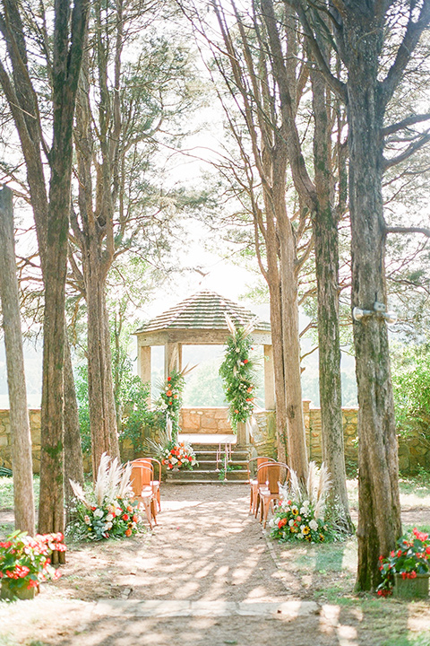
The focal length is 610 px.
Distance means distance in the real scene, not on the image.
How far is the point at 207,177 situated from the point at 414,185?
151 inches

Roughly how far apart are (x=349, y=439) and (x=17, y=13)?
10497 mm

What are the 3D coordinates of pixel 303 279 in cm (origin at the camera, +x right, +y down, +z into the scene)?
(208, -102, 1430)

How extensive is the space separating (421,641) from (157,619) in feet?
5.27

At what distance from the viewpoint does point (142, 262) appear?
532 inches

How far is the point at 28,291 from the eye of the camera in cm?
1159

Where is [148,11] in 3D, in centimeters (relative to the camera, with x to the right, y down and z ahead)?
(-97, -452, 882)

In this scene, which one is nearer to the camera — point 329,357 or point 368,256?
point 368,256

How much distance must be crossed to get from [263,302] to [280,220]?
26.0ft

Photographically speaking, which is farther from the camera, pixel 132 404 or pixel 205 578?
pixel 132 404

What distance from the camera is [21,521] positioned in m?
5.16

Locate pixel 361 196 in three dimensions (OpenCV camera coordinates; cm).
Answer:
(115, -99, 477)

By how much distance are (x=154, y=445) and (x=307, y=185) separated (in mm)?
7453

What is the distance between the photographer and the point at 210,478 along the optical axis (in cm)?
1280

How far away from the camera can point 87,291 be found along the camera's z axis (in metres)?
9.06

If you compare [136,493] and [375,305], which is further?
[136,493]

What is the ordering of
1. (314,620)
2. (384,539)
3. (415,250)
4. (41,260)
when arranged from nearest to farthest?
1. (314,620)
2. (384,539)
3. (41,260)
4. (415,250)

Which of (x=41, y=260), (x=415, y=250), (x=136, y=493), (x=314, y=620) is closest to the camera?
(x=314, y=620)

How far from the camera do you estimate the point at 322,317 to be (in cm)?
722

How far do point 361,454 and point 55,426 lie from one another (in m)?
2.80

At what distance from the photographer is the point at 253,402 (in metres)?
12.7

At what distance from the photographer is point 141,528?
7.76 m

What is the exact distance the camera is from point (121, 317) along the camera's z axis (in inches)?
595
